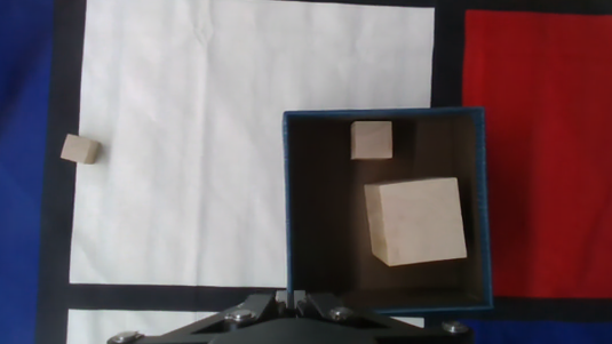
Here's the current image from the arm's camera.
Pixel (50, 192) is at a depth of four hundred twenty-three millimetres.
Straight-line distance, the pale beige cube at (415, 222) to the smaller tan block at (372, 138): seventy-five millimetres.
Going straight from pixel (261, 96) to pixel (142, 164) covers one hundred fourteen millimetres.
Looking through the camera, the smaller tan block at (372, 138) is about four hundred ten millimetres away.
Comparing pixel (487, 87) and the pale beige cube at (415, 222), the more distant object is pixel (487, 87).
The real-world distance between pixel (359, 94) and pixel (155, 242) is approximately two hundred twelve millimetres.
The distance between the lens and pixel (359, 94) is four hundred forty-one millimetres.
